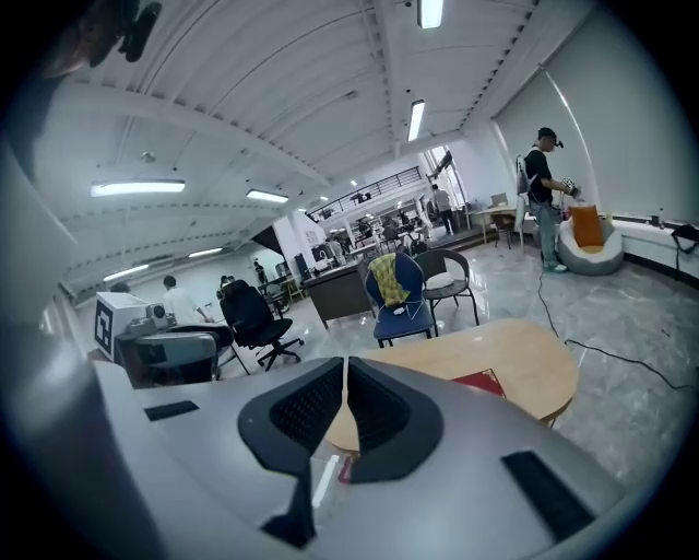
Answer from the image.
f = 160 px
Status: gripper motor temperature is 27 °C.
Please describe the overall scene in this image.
The image shows a spacious, brightly lit room with a white ceiling, long light fixtures and a glossy grey floor, seen through a fisheye lens. A gripper with dark jaws occupies the foreground, with a light wooden table just beyond it and various chairs farther back. Several people are present in the room, including one in a dark top and cap standing near the right side.
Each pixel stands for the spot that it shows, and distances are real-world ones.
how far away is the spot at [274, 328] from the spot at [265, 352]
Approx. 0.62 m
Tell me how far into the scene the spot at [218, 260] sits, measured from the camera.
Approx. 4.29 m
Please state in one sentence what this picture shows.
The picture shows a wide-angle view from behind a gripper in a large indoor workspace with tables, chairs and several people.
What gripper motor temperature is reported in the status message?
The reported gripper motor temperature is 27 °C.
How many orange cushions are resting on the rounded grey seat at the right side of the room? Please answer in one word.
One.
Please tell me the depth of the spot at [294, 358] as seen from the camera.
Approx. 1.83 m
